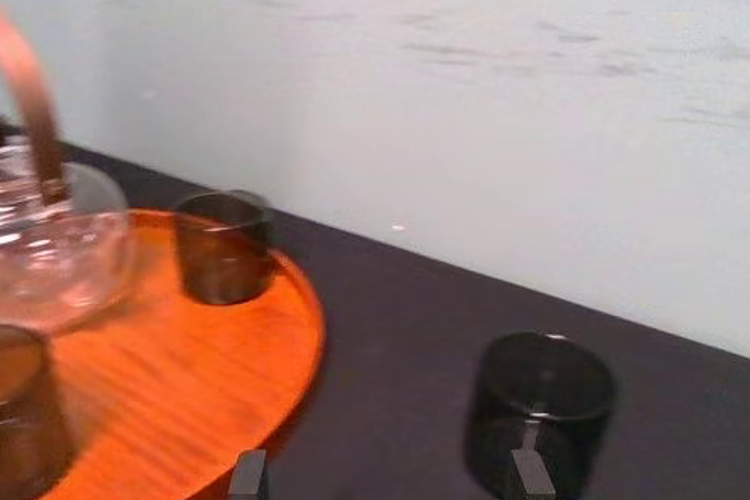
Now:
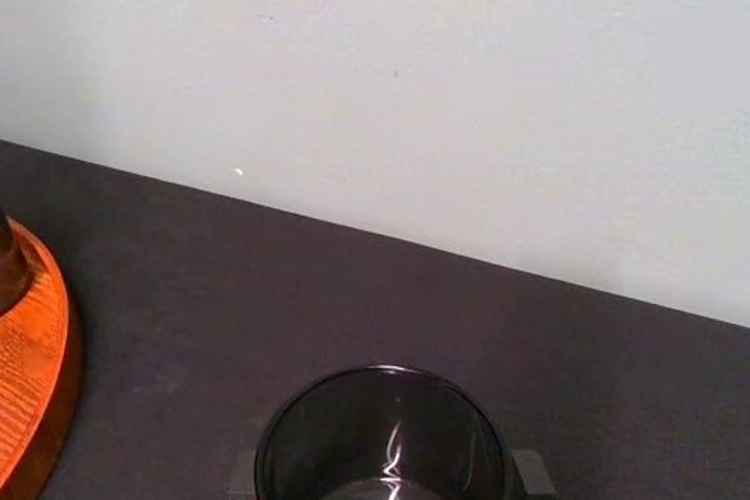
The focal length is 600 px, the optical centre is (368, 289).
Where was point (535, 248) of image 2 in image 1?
[617, 299]
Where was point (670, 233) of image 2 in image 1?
[714, 294]
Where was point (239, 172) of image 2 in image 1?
[398, 228]
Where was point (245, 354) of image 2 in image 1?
[425, 339]
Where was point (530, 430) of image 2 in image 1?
[620, 401]
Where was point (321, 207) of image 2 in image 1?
[459, 258]
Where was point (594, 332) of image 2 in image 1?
[660, 353]
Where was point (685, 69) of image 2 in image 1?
[729, 188]
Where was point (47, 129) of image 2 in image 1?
[252, 184]
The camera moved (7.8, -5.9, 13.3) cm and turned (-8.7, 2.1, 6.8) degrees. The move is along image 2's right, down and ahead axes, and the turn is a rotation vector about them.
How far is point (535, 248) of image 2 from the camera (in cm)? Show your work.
Match in image 1: (617, 299)
Lens distortion: small
With the camera's turn undone = (617, 299) rotated by (8.7, -2.1, -6.8) degrees = (589, 180)
Parallax in y = 180 - 248 = -68 px
Pixels from centre = 180 - 289 = -109 px
Depth = (focal length · move down - pixels from centre · move ahead) / parallax = (600 · (-5.9) - (-109) · 13.3) / (-68) = (-3540 - (-1449.7)) / (-68) = -2090.3 / (-68) = 30.7 cm
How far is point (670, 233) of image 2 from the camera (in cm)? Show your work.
Match in image 1: (714, 294)
Lens distortion: small
With the camera's turn undone = (714, 294) rotated by (8.7, -2.1, -6.8) degrees = (683, 164)
Parallax in y = 164 - 233 = -69 px
Pixels from centre = 164 - 289 = -125 px
Depth = (focal length · move down - pixels from centre · move ahead) / parallax = (600 · (-5.9) - (-125) · 13.3) / (-69) = (-3540 - (-1662.5)) / (-69) = -1877.5 / (-69) = 27.2 cm
